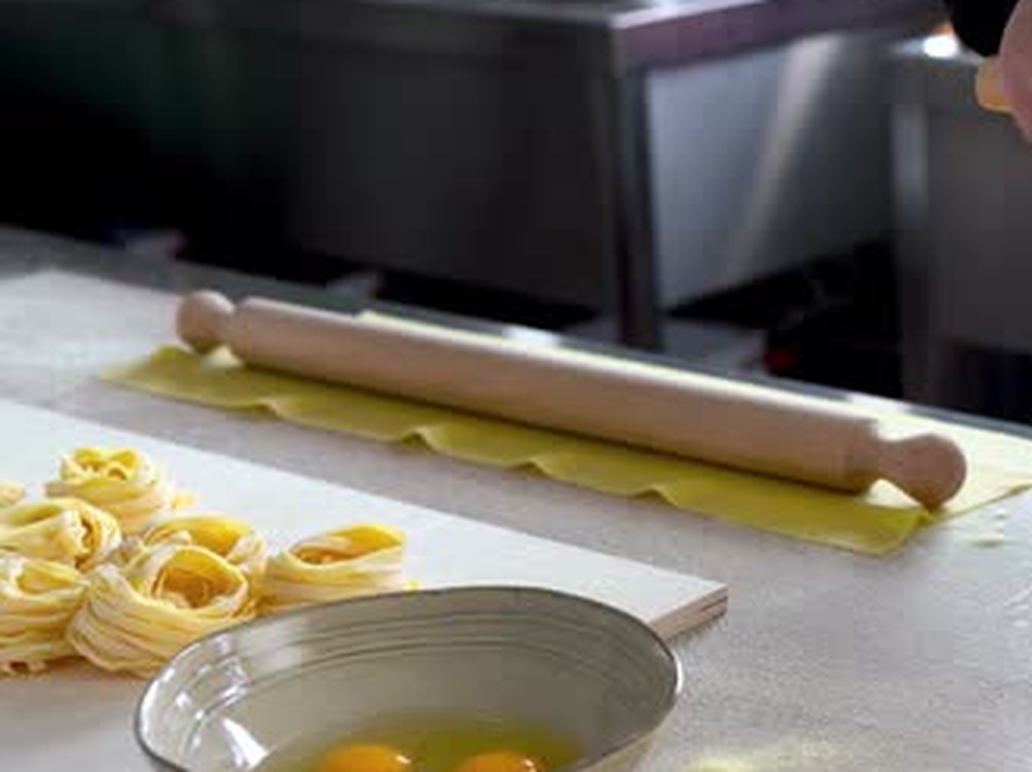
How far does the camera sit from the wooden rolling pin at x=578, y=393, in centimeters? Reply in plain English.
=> The wooden rolling pin at x=578, y=393 has a depth from the camera of 167.9 centimeters.
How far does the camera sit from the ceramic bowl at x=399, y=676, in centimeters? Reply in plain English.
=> The ceramic bowl at x=399, y=676 has a depth from the camera of 130.9 centimeters.
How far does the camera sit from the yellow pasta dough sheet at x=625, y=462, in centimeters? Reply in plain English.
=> The yellow pasta dough sheet at x=625, y=462 has a depth from the camera of 166.7 centimeters.
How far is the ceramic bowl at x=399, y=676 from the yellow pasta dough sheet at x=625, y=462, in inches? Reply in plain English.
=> A straight line from the ceramic bowl at x=399, y=676 to the yellow pasta dough sheet at x=625, y=462 would be 14.6 inches long.
